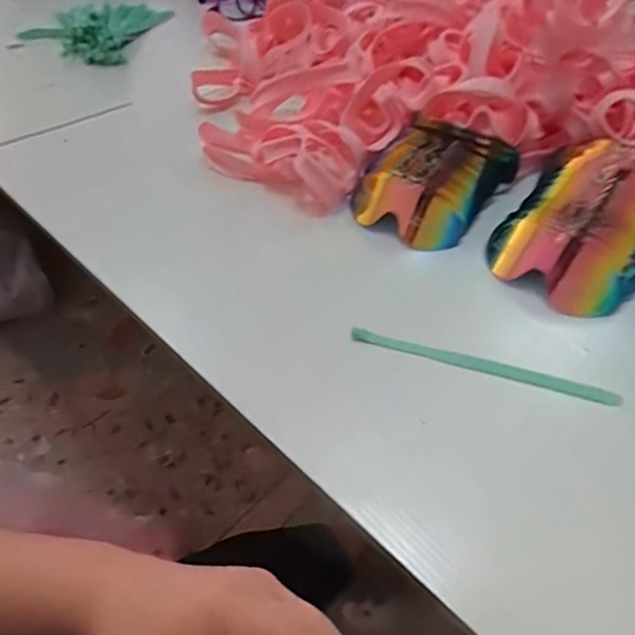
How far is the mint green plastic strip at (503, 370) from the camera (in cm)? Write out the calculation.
Edge pixels: (351, 332), (622, 402)
Physical size ≈ 23.0 cm
Size in pixels = √((622 − 351)² + (402 − 332)²) = 280 px
Focal length ≈ 540 px
Distance = focal length × physical size / size in pixels = 540 × 23.0 / 280 = 44.4 cm
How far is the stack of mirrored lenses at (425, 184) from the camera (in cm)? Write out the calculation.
Edge pixels: (499, 137), (404, 243)
Physical size ≈ 15.3 cm
Size in pixels = √((499 − 404)² + (243 − 137)²) = 142 px
Distance = focal length × physical size / size in pixels = 540 × 15.3 / 142 = 58.2 cm
